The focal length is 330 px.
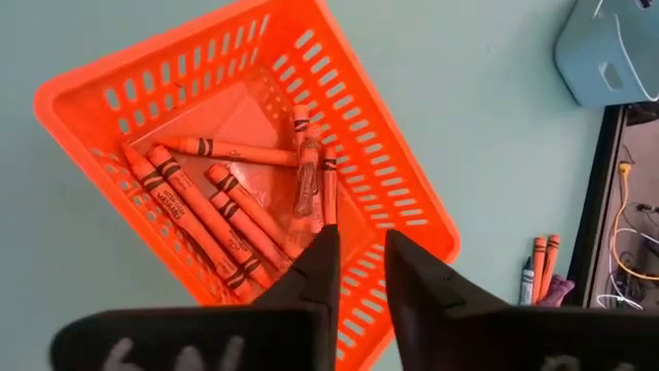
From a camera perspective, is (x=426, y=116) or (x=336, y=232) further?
(x=426, y=116)

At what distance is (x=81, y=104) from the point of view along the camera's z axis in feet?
0.345

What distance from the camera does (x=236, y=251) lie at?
0.523ft

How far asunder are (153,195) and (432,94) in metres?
0.203

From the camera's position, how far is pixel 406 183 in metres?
0.172

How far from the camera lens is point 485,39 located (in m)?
0.296

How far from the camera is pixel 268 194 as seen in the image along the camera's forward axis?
0.177 m

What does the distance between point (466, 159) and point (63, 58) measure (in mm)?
257

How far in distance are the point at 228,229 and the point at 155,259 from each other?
0.034 metres

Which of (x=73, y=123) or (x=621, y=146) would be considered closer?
(x=73, y=123)

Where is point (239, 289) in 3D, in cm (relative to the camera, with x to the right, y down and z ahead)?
(-4.4, 4.9, 15.9)

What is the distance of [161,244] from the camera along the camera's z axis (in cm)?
10.4

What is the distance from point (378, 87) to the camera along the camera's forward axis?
0.747 feet

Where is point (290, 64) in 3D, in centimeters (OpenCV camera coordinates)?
(-2.2, -6.3, 17.4)

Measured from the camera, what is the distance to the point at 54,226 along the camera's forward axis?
0.135 m

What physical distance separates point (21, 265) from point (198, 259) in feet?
0.211

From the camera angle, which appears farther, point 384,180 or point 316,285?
point 384,180
